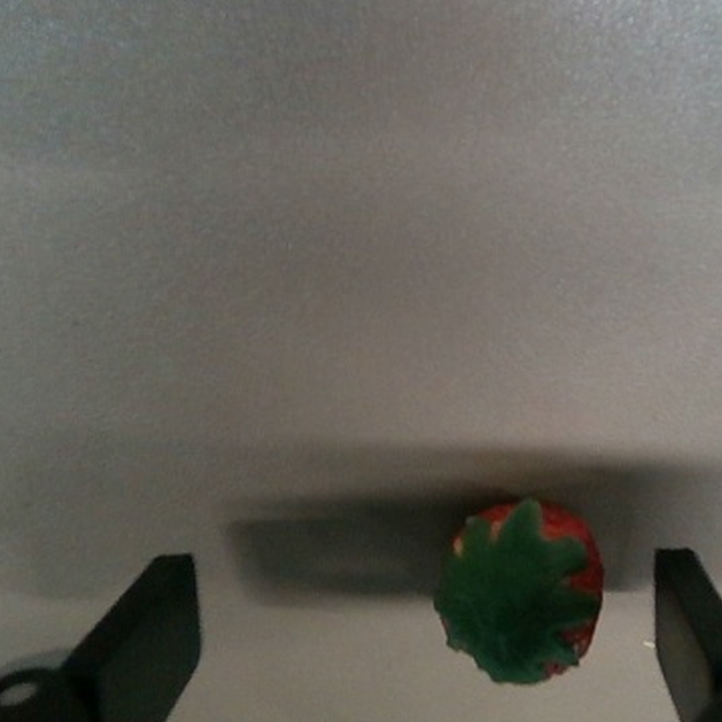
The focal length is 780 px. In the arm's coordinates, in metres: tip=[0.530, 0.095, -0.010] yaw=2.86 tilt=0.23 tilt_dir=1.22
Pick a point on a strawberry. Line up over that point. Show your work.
Strawberry: at (521, 585)
Where the gripper would land: (427, 565)
Gap right in the picture ≈ 0.018 m
Gap up in the picture ≈ 0.016 m, ignoring height (the point only appears below the landing spot because of the viewpoint)
Picture right, in the arm's axes = (cos(yaw), sin(yaw)) = (cos(2.86), sin(2.86)) = (-0.961, 0.278)
Picture up, in the arm's axes = (-sin(yaw), cos(yaw)) = (-0.278, -0.961)
Move = gap right * picture right + gap up * picture up = 0.018 * (-0.961, 0.278) + 0.016 * (-0.278, -0.961) = (-0.022, -0.010) m
Target = tip + move = (0.530, 0.095) + (-0.022, -0.010) = (0.508, 0.085) m
Distance to move = sqrt((-0.022)^2 + (-0.010)^2) = 0.024 m
Lined up to begin with (within 0.02 m)? 0.024 >= 0.02, so no
